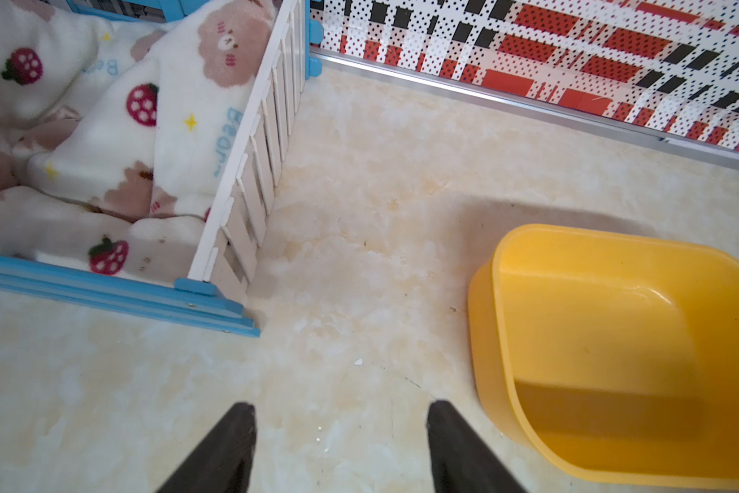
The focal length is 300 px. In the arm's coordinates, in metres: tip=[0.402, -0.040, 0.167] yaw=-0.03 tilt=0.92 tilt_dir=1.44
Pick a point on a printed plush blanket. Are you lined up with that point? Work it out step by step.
Printed plush blanket: pixel (63, 172)
Where the gripper would land if lowered straight down: (313, 409)
Offset right in the image ≈ -0.200 m
Offset up in the image ≈ 0.153 m
Image right, in the arm's axes = (cos(yaw), sin(yaw)) = (cos(-0.03), sin(-0.03)) = (1.000, -0.030)
Image up, in the arm's axes = (-sin(yaw), cos(yaw)) = (0.030, 1.000)
Move = offset right × image right + offset up × image up = -0.200 × (1.000, -0.030) + 0.153 × (0.030, 1.000) = (-0.195, 0.159) m
Target = tip + move = (0.402, -0.040) + (-0.195, 0.159) = (0.207, 0.119) m
Distance to move = √((-0.195)² + 0.159²) = 0.252 m
Lined up (within 0.02 m)? 0.252 ≥ 0.02, so no
